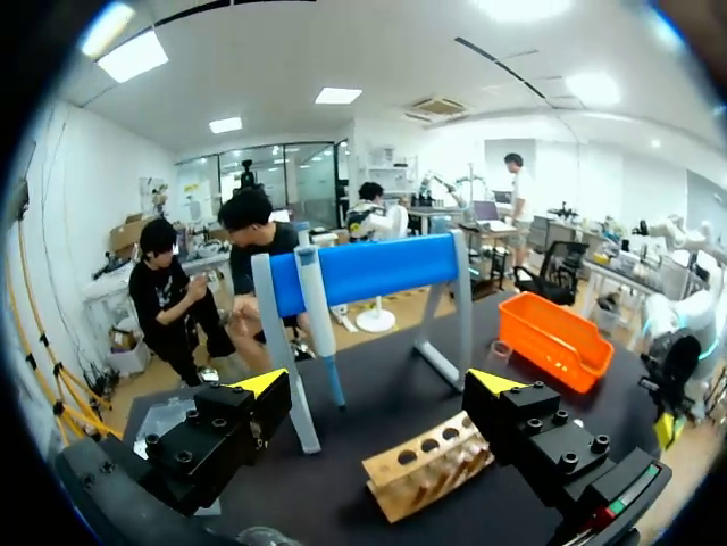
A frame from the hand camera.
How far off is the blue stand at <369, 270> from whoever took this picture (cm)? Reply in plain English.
The camera sees the blue stand at <369, 270> at a depth of 30.0 cm.
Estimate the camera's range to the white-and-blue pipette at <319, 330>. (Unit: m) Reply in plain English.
The depth of the white-and-blue pipette at <319, 330> is 0.251 m.
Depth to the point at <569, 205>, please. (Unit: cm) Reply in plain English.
The point at <569, 205> sits 348.2 cm from the camera.
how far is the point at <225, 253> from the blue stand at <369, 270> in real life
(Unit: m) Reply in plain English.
As the crow flies, the blue stand at <369, 270> to the point at <225, 253> is 1.591 m.
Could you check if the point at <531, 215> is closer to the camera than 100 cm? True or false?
False.
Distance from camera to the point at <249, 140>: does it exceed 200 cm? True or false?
True.
